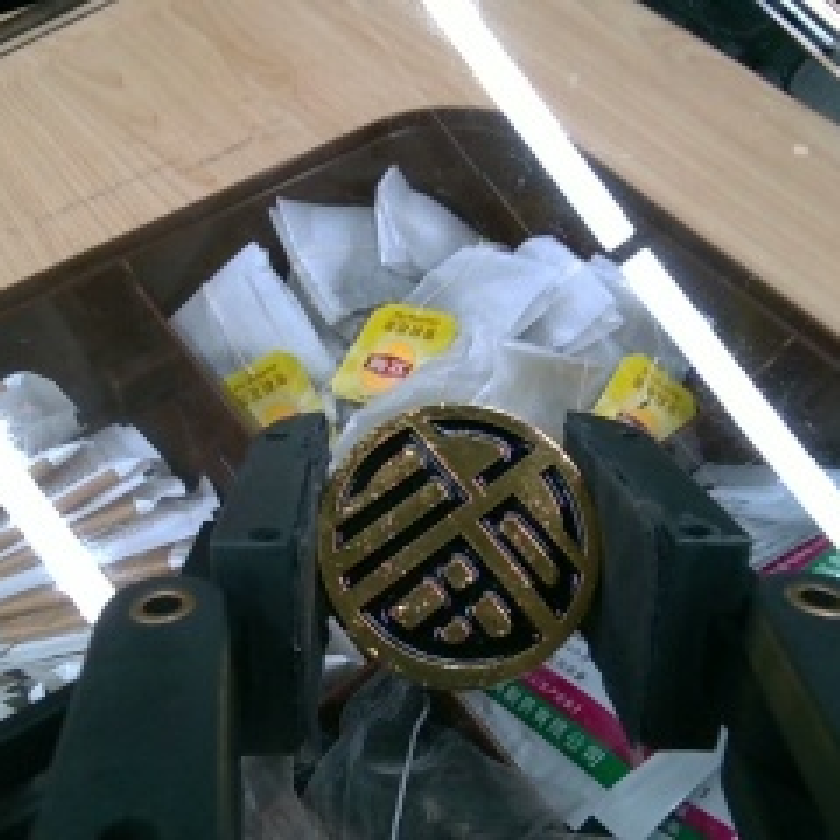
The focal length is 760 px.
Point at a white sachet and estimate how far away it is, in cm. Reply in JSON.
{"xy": [425, 232], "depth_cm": 23.4}
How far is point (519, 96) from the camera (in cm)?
34.5
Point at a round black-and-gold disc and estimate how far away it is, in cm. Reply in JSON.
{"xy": [460, 537], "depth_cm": 8.9}
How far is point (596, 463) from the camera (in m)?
0.091
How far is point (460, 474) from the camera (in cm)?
9.3
